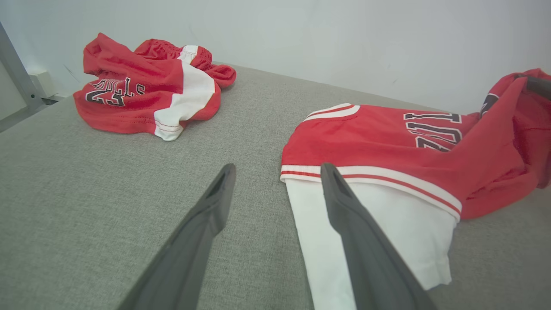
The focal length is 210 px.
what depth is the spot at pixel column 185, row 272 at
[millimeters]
62
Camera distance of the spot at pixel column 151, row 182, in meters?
0.189
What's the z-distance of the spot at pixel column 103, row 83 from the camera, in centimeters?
23.7
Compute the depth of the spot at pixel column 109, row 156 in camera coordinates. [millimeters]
202
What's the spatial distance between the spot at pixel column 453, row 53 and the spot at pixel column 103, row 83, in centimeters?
76.5
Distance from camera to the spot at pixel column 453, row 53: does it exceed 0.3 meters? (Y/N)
Y
